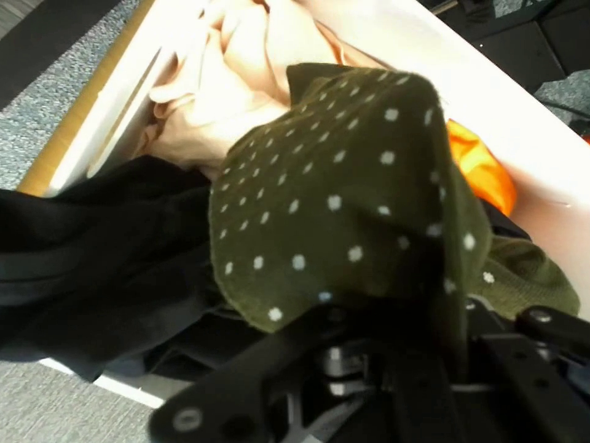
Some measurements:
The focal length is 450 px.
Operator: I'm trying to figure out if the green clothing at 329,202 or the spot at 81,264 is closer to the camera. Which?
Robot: green clothing at 329,202
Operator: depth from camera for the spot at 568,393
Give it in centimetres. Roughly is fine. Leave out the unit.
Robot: 8
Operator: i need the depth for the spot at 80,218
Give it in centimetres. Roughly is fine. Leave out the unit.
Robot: 25
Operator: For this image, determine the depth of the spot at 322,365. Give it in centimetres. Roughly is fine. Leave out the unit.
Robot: 11
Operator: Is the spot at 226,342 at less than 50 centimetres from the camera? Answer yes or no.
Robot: Yes
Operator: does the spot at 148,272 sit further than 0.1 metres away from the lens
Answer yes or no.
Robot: Yes
